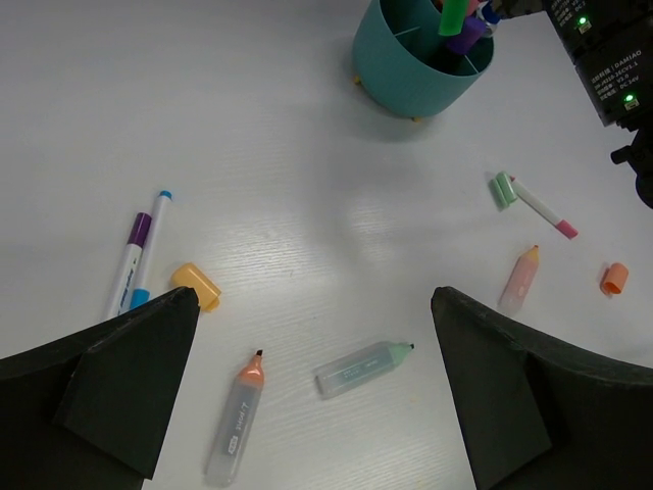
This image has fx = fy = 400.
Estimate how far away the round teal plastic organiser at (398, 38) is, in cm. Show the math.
Physical size ≈ 13.6 cm
Edges: (360, 24), (465, 90)
Apparent size = √((465 - 360)² + (90 - 24)²) = 124 px
Depth = focal length · physical size / apparent size = 400 · 13.6 / 124 = 43.9 cm
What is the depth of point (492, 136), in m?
0.54
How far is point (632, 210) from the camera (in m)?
0.60
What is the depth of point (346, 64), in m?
0.49
